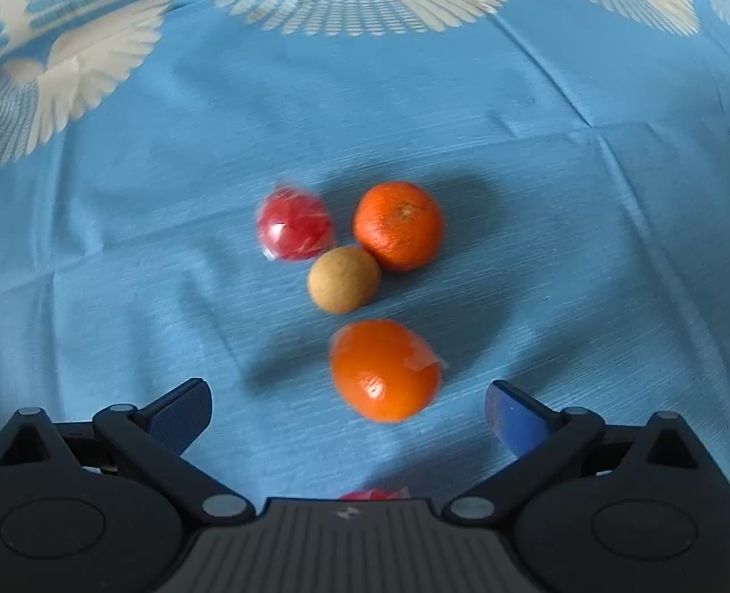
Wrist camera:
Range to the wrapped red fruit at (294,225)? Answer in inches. 6.4 inches
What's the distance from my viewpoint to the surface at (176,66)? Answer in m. 0.236 meters
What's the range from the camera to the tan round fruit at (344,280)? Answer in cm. 15.9 centimeters
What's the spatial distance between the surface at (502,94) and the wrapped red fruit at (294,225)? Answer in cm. 15.6 centimeters
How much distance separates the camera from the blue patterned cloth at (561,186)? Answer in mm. 197 millimeters
